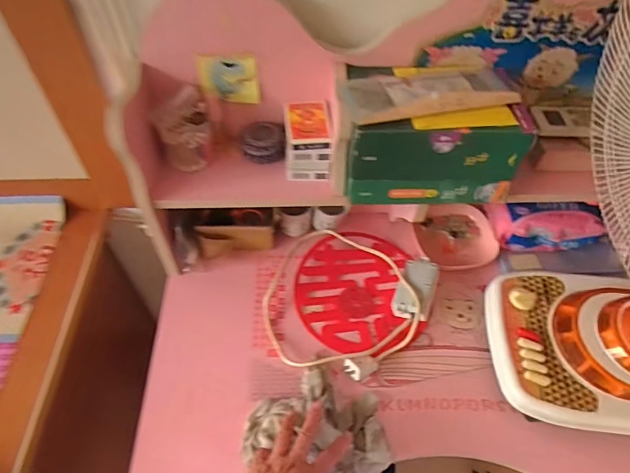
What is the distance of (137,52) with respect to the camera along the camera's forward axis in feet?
1.885

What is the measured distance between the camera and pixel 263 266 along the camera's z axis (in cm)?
74.1

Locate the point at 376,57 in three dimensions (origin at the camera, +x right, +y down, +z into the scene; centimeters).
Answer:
(8.2, -23.5, 56.8)

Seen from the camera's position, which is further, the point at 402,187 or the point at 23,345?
the point at 23,345

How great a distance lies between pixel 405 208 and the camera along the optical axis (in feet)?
2.594

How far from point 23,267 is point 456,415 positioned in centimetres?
73.7

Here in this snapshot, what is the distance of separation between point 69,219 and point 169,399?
1.324ft

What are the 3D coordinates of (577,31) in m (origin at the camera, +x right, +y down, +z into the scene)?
(0.340, -0.265, 0.556)

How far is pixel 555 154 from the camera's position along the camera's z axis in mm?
631

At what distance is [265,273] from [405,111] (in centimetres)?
36.9

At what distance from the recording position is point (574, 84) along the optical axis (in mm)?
618

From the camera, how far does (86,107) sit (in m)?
0.670

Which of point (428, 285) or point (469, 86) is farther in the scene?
point (428, 285)

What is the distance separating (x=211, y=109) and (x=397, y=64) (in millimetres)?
261

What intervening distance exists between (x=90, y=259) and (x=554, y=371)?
0.762 metres

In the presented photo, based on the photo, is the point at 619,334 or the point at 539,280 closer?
the point at 619,334

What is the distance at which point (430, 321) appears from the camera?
690 millimetres

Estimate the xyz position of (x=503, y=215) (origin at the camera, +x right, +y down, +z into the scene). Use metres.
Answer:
(0.317, -0.036, 0.725)

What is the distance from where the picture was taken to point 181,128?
1.894 feet

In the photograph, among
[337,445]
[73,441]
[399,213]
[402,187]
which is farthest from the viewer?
[399,213]

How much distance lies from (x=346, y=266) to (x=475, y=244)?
0.238 meters

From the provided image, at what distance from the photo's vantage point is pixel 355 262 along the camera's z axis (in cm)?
75.7

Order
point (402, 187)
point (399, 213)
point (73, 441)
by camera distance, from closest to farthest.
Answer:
1. point (402, 187)
2. point (73, 441)
3. point (399, 213)
